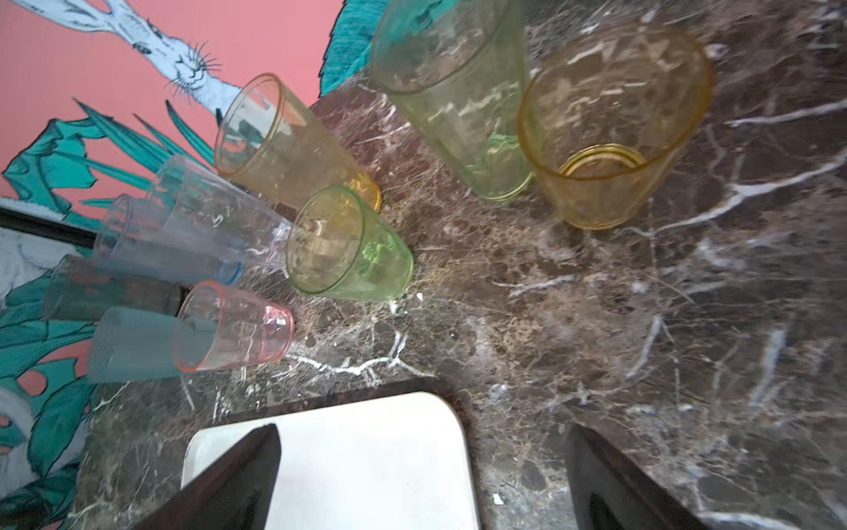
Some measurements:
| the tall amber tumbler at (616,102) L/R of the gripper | right |
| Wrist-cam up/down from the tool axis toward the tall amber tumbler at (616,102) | up |
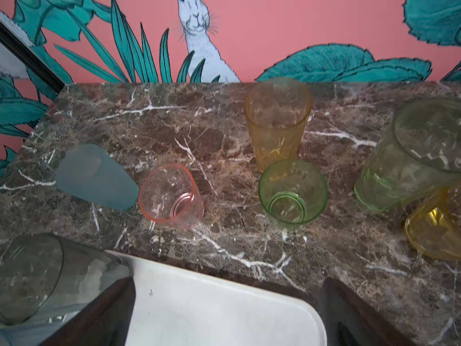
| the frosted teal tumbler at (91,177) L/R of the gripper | left |
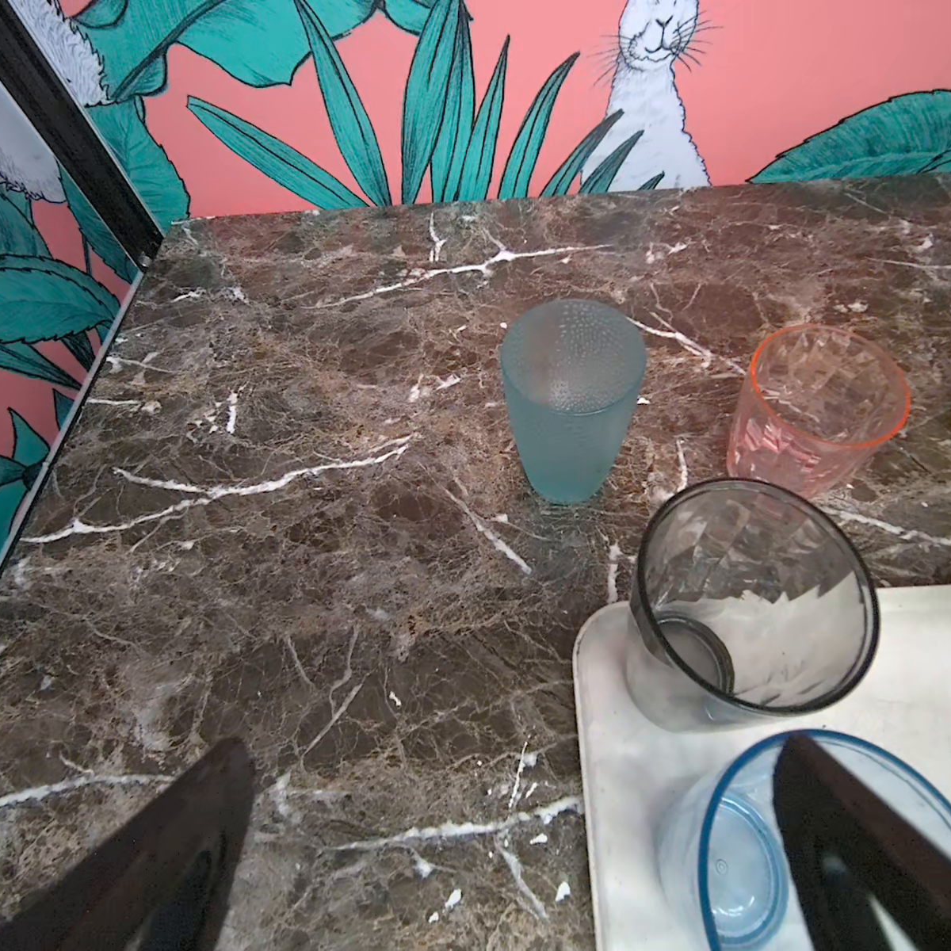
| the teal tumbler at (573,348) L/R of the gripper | right |
